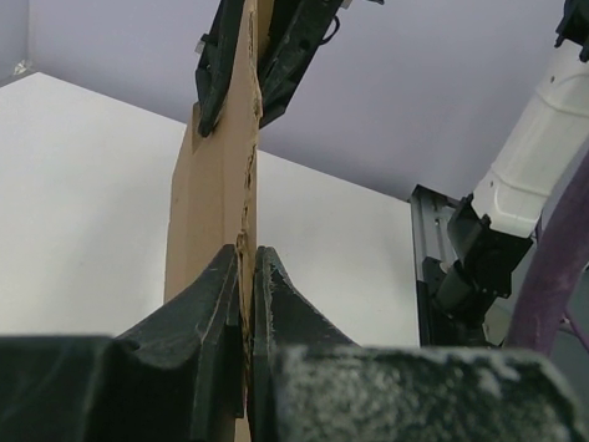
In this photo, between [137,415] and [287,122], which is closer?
[137,415]

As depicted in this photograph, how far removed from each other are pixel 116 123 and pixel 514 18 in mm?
621

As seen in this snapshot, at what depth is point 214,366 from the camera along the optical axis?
66 mm

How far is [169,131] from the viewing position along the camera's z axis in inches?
31.31

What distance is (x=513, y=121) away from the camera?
778mm

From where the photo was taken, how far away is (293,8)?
312 millimetres

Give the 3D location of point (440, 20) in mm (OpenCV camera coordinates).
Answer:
(215, -297, 717)

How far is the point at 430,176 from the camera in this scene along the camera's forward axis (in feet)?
2.788

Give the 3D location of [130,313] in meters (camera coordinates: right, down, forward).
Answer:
(-0.161, 0.090, 0.472)

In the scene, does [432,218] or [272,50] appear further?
[432,218]

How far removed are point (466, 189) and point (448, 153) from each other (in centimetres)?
7.6

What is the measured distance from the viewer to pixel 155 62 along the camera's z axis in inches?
32.56

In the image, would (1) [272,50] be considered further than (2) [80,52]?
No

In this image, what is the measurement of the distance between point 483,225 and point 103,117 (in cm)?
58.6

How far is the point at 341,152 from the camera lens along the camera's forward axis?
854mm

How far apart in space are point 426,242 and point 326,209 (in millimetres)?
160

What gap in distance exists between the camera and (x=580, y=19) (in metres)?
0.427
